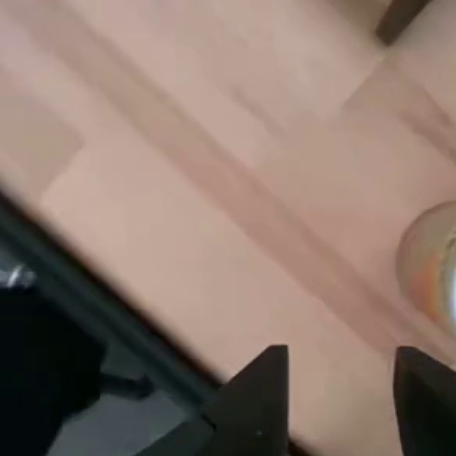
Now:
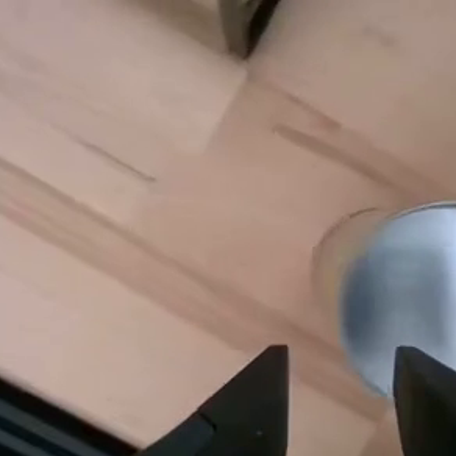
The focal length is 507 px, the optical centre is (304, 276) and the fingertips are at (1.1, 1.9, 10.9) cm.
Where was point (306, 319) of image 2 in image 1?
[386, 287]
